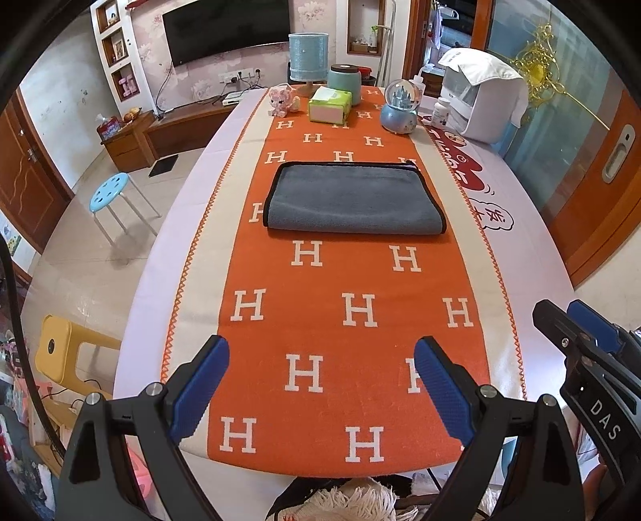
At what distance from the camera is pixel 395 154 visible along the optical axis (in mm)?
513

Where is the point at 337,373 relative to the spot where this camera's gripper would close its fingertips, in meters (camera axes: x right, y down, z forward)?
(0.023, 0.089, 0.149)

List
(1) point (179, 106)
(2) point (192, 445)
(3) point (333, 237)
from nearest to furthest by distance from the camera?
(2) point (192, 445)
(3) point (333, 237)
(1) point (179, 106)

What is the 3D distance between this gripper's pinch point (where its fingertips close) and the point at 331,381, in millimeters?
174

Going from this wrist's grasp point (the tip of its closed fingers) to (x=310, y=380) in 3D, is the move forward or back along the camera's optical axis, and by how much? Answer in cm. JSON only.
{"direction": "forward", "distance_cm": 14.5}

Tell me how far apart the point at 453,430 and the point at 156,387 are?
0.107 meters

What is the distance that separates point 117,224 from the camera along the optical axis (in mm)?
1454

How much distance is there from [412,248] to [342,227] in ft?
0.385

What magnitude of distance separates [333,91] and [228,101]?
1.564 metres

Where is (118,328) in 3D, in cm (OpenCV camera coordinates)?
(-115.9, 32.9, 104.8)

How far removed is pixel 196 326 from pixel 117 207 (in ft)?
6.977

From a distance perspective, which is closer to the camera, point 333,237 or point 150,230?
point 333,237

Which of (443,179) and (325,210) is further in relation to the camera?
(443,179)

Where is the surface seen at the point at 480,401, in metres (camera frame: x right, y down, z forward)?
(0.055, 0.045, 0.062)

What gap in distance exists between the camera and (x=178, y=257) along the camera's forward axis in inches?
14.59

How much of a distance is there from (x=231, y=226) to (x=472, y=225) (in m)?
0.443

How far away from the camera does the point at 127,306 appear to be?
1117mm

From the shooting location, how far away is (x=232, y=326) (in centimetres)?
31.1

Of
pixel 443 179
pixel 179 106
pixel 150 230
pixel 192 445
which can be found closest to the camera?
pixel 192 445

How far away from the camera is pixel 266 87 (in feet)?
5.775

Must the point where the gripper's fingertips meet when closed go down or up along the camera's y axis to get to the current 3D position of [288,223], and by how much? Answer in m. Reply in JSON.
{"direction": "up", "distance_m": 0.108}

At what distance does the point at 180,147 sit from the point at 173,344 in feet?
7.583

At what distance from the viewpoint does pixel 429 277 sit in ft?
1.134

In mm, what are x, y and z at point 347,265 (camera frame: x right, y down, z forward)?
(42, -8, 357)

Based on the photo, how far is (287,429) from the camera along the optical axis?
243 mm

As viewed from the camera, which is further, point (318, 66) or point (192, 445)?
point (318, 66)

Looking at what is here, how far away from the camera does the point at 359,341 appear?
0.300 m
